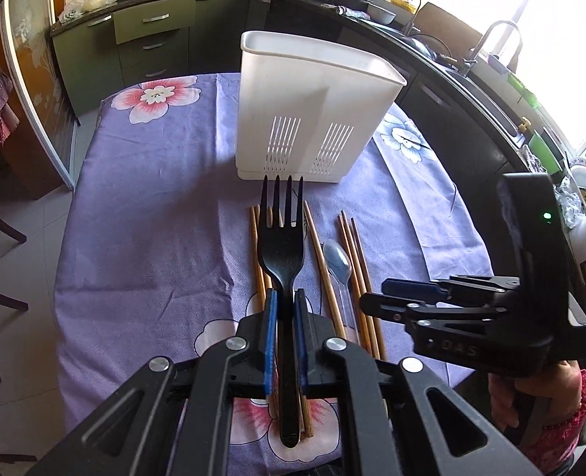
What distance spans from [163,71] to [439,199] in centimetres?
177.1

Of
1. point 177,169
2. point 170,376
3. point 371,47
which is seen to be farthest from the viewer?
point 371,47

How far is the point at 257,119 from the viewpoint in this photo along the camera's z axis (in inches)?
7.73

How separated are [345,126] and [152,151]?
0.24m

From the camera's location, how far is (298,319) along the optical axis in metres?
0.10

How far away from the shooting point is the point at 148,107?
30.4 centimetres

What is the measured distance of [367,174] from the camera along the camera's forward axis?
1.076 ft

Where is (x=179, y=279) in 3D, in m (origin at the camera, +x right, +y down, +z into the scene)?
(-0.106, 0.039, 0.210)

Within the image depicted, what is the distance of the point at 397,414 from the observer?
0.06m

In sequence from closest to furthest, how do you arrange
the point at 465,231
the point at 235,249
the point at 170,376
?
the point at 170,376
the point at 235,249
the point at 465,231

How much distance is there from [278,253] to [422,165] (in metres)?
0.37

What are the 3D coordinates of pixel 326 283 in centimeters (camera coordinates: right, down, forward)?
(3.3, 4.4, 23.8)

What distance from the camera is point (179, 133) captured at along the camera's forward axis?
11.42 inches

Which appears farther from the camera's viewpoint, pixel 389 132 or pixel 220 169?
pixel 389 132

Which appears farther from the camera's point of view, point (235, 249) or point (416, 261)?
point (416, 261)

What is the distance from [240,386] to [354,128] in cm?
23.0

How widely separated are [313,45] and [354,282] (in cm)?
24.2

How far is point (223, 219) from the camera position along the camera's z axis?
0.810ft

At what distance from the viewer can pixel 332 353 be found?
0.07 meters

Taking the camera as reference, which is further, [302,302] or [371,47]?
[371,47]

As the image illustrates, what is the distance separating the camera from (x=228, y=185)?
0.27 m

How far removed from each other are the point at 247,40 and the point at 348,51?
100 mm

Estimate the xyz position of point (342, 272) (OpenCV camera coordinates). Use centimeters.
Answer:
(5.2, 3.6, 25.1)
